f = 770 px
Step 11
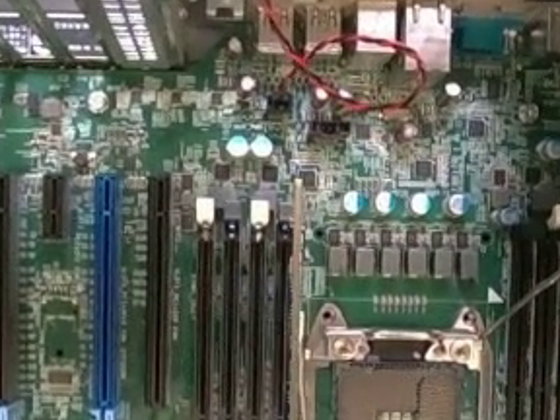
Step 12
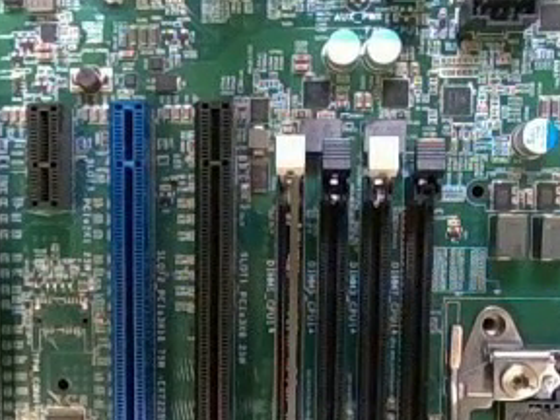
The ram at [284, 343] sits 18.6 centimetres from the camera.
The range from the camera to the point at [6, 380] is 18.8 centimetres.
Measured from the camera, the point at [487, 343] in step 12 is 18.6 centimetres away.
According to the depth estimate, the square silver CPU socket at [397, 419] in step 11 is 30.1 centimetres from the camera.
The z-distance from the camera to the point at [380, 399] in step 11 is 30.1 centimetres.
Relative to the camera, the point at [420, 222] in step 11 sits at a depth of 30.9 centimetres.
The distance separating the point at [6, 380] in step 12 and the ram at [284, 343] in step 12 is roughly 7.2 centimetres.
